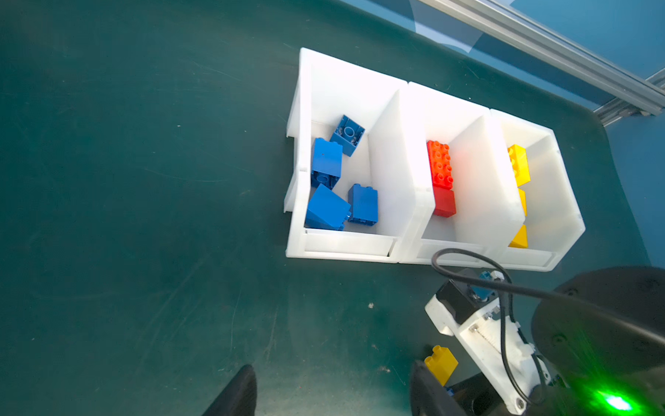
quick check: the surface at x=565, y=152 or the surface at x=161, y=47 closer to cam? the surface at x=161, y=47
quick check: the surface at x=344, y=47 or the surface at x=89, y=204 closer to cam? the surface at x=89, y=204
quick check: the surface at x=556, y=256 or the surface at x=206, y=414 closer to cam? the surface at x=206, y=414
How far from the camera would you say the surface at x=470, y=247 is? I need it in centimeters. Roughly is fine. 28 centimetres
Taking depth into account, what's the distance between the surface at x=556, y=256 and the surface at x=470, y=247? I need it in centimeters. Roughly is fine. 14 centimetres
